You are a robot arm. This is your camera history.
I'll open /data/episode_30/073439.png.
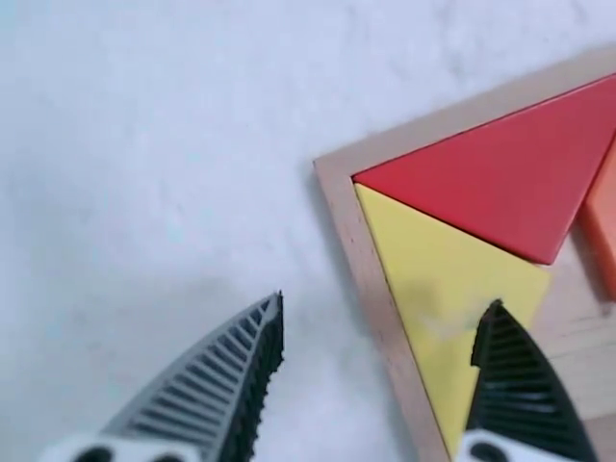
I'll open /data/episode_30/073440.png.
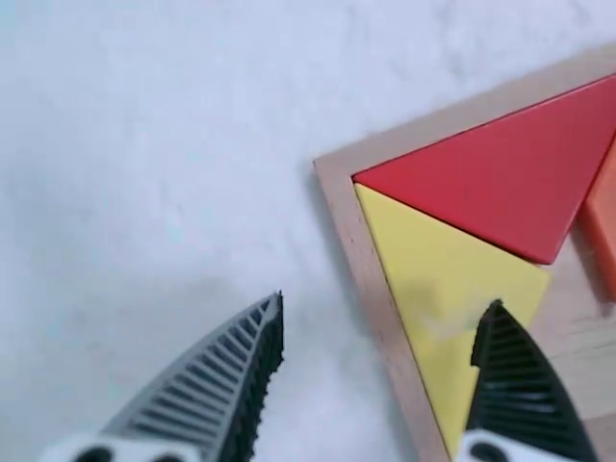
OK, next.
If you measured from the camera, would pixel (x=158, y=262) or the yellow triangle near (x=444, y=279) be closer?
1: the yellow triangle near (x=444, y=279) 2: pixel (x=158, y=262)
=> 1: the yellow triangle near (x=444, y=279)
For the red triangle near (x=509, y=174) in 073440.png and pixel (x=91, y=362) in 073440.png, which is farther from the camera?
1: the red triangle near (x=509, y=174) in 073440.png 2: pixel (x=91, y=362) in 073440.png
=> 2: pixel (x=91, y=362) in 073440.png
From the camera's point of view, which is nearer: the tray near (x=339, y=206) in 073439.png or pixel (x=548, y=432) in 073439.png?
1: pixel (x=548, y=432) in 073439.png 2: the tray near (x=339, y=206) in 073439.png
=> 1: pixel (x=548, y=432) in 073439.png
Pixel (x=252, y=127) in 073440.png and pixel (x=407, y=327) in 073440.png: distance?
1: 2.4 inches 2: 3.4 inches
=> 2: 3.4 inches
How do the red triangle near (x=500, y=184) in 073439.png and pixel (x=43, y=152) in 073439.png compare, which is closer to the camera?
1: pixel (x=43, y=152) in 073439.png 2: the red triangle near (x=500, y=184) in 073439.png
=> 2: the red triangle near (x=500, y=184) in 073439.png
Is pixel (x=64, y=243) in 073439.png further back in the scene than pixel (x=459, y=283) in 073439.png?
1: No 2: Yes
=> 2: Yes
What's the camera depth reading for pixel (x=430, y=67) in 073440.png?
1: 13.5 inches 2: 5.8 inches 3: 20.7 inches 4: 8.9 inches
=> 2: 5.8 inches
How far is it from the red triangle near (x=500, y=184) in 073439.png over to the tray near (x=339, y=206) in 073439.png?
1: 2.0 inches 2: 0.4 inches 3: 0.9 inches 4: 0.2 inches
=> 1: 2.0 inches
